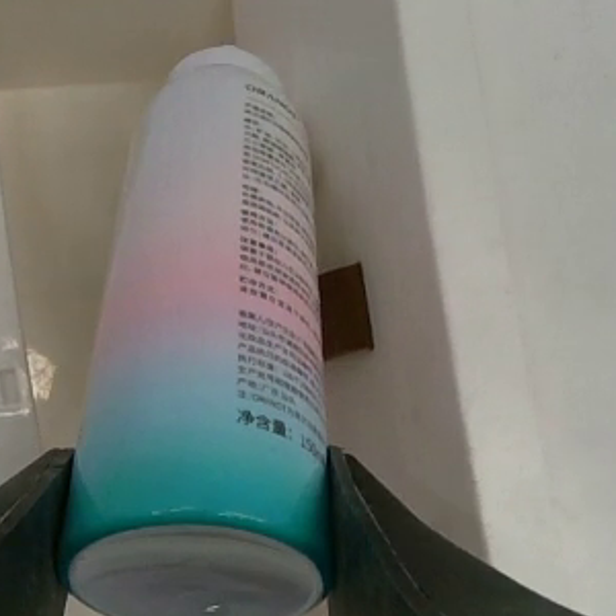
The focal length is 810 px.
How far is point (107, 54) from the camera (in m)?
0.28
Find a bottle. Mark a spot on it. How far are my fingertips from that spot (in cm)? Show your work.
Where the fingertips would meet: pixel (200, 467), depth ≈ 14.9 cm
Bottle: pixel (196, 530), depth ≈ 11.1 cm
Ahead = object depth - fingertip depth = 11.1 - 14.9 = -3.8 cm
Right of the fingertips ≈ 0.1 cm
Down from the fingertips ≈ 0.5 cm
Distance = √(ahead² + right² + down²) = √((-3.8)² + 0.1² + 0.5²) = 3.8 cm
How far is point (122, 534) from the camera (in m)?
0.11
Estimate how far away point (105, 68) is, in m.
0.28
